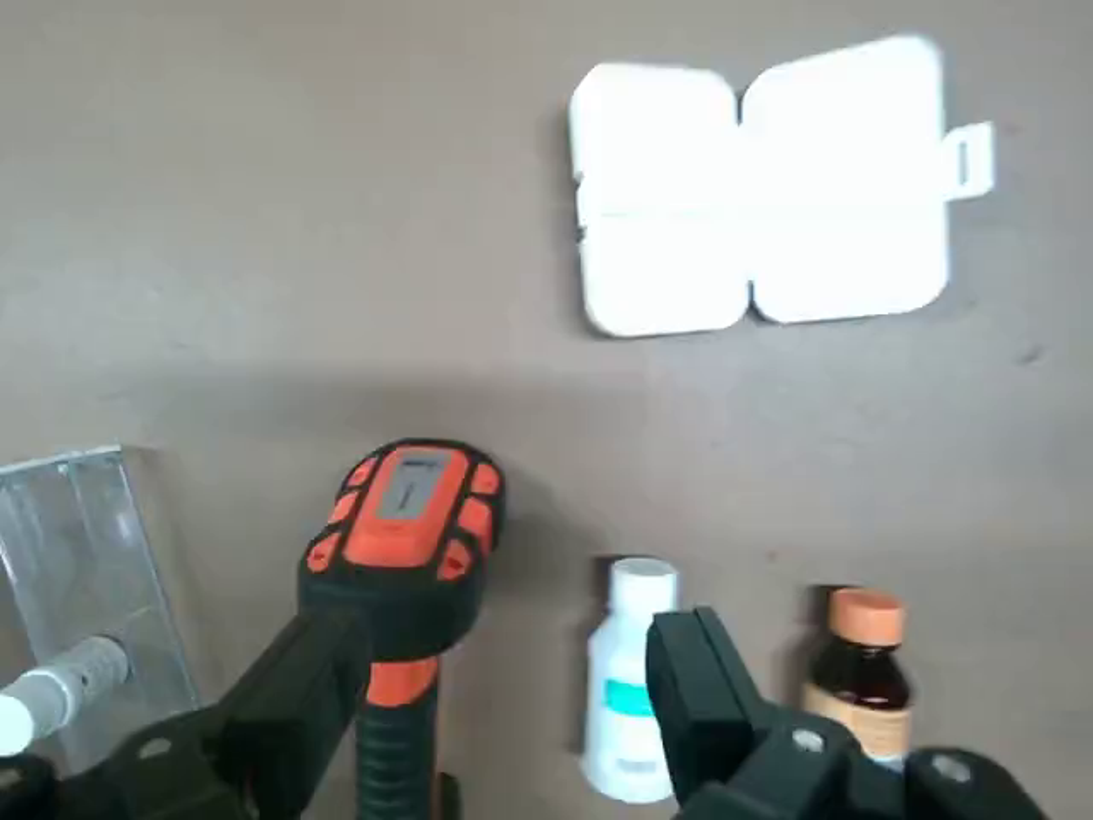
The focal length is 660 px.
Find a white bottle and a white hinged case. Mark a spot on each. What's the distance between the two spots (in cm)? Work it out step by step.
White bottle: at (624, 764), depth ≈ 28.2 cm
White hinged case: at (794, 197), depth ≈ 28.0 cm
Gap in the image plane ≈ 25.3 cm
Depth gap = 28.2 − 28.0 = 0.2 cm
Distance = √(gap in the image plane² + depth gap²) = √(25.3² + 0.2²) = 25.3 cm
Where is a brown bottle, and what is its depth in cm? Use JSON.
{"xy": [856, 687], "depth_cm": 28.2}
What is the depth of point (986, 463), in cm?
30.5
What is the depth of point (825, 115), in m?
0.272
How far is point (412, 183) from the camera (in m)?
0.303
